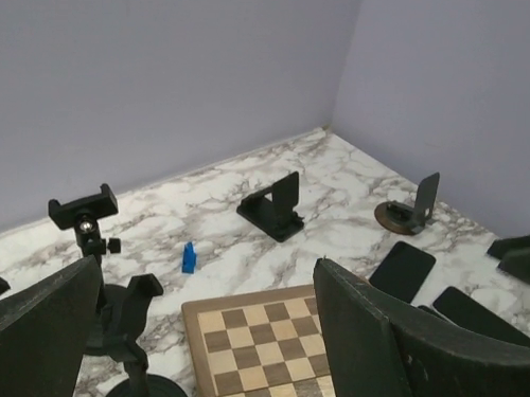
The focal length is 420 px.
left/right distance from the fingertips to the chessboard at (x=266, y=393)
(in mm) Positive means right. 58
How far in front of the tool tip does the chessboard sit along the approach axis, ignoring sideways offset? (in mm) 74
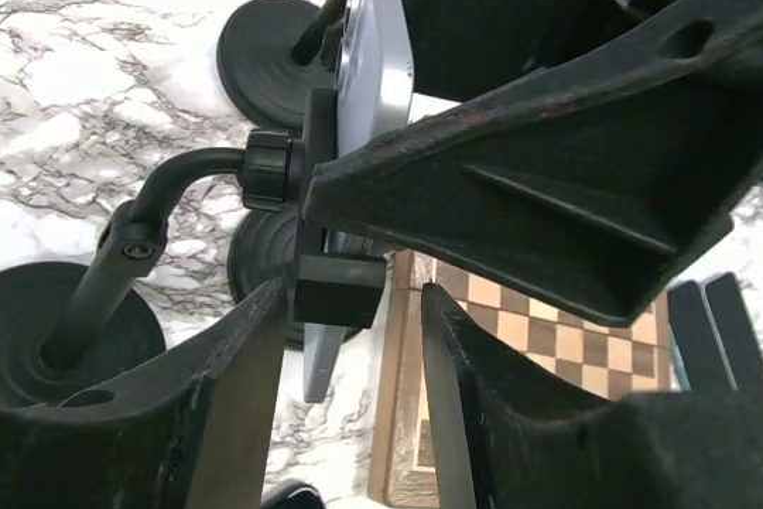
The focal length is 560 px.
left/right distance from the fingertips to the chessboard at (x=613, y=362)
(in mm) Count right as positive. 213
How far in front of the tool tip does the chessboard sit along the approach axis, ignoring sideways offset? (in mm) 135
